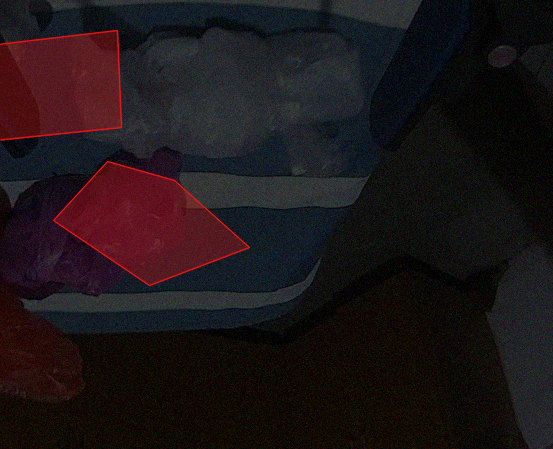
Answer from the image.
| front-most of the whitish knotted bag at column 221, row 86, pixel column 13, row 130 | Pixel column 13, row 130 |
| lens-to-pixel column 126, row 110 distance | 14.5 cm |
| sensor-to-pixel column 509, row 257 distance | 151.0 cm |
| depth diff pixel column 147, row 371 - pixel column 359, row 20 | 97.3 cm |
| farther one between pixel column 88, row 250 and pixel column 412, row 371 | Pixel column 412, row 371 |
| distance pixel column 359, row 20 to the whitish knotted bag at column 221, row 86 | 7.9 cm |
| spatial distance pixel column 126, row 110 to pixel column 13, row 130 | 5.8 cm |
